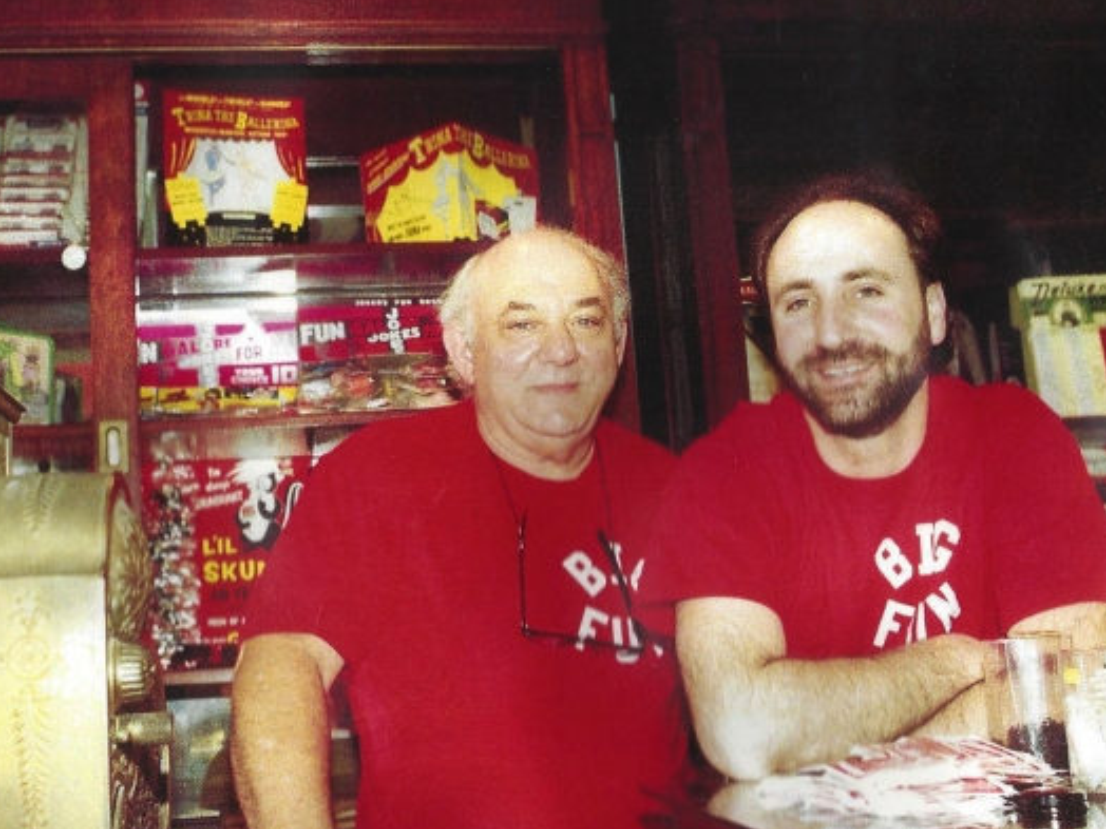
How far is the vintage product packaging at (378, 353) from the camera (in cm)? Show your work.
Edges: (298, 391), (459, 391)
Real span ≈ 33.4 cm
Span in the image = 459 - 298 = 161 px
Focal length ≈ 1060 px
Distance = focal length · real span / span in the image = 1060 · 33.4 / 161 = 219.9 cm
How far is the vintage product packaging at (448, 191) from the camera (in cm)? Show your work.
Edges: (360, 183), (538, 183)
Real span ≈ 36.9 cm
Span in the image = 538 - 360 = 178 px
Distance = focal length · real span / span in the image = 1060 · 36.9 / 178 = 219.7 cm
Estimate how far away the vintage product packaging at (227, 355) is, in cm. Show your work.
Edges: (136, 355), (299, 355)
Real span ≈ 33.5 cm
Span in the image = 299 - 136 = 163 px
Distance = focal length · real span / span in the image = 1060 · 33.5 / 163 = 217.9 cm
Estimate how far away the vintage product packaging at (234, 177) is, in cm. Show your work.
Edges: (232, 94), (232, 245)
Real span ≈ 30.7 cm
Span in the image = 245 - 94 = 151 px
Distance = focal length · real span / span in the image = 1060 · 30.7 / 151 = 215.5 cm
